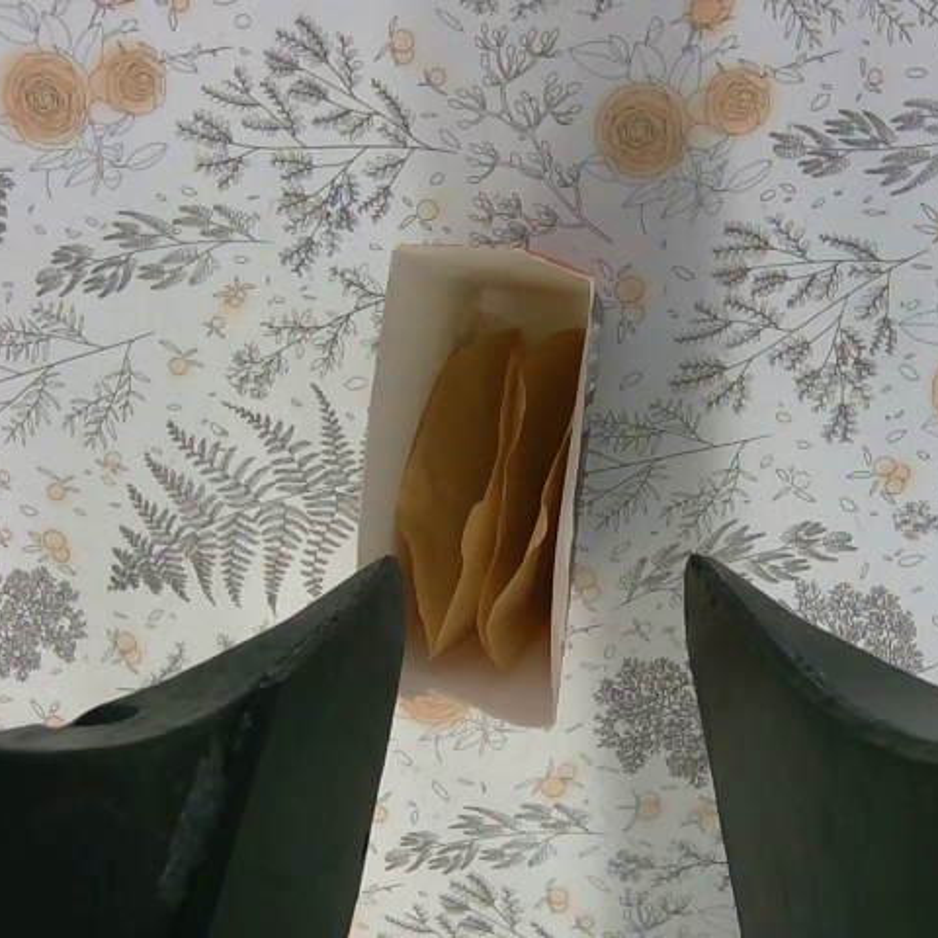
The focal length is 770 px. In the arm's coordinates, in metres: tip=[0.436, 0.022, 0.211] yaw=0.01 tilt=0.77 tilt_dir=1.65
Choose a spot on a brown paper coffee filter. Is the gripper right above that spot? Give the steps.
Brown paper coffee filter: at (483, 522)
Spot straight below the gripper: (563, 510)
Offset right in the image ≈ -0.027 m
Offset up in the image ≈ -0.005 m
Image right, in the arm's axes = (cos(yaw), sin(yaw)) = (cos(0.01), sin(0.01)) = (1.000, 0.010)
Image up, in the arm's axes = (-sin(yaw), cos(yaw)) = (-0.010, 1.000)
Move = offset right · image right + offset up · image up = -0.027 · (1.000, 0.010) + (-0.005) · (-0.010, 1.000) = (-0.027, -0.005) m
Goal = tip + move = (0.436, 0.022) + (-0.027, -0.005) = (0.409, 0.017) m
Length of the move = √((-0.027)² + (-0.005)²) = 0.027 m
Lined up (within 0.02 m)? 0.027 ≥ 0.02, so no
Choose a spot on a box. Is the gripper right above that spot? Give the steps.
Box: at (448, 294)
Spot straight below the gripper: (563, 510)
Offset right in the image ≈ -0.044 m
Offset up in the image ≈ 0.072 m
Image right, in the arm's axes = (cos(yaw), sin(yaw)) = (cos(0.01), sin(0.01)) = (1.000, 0.010)
Image up, in the arm's axes = (-sin(yaw), cos(yaw)) = (-0.010, 1.000)
Move = offset right · image right + offset up · image up = -0.044 · (1.000, 0.010) + 0.072 · (-0.010, 1.000) = (-0.045, 0.072) m
Goal = tip + move = (0.436, 0.022) + (-0.045, 0.072) = (0.391, 0.094) m
Length of the move = √((-0.045)² + 0.072²) = 0.085 m
Lined up (within 0.02 m)? 0.085 ≥ 0.02, so no
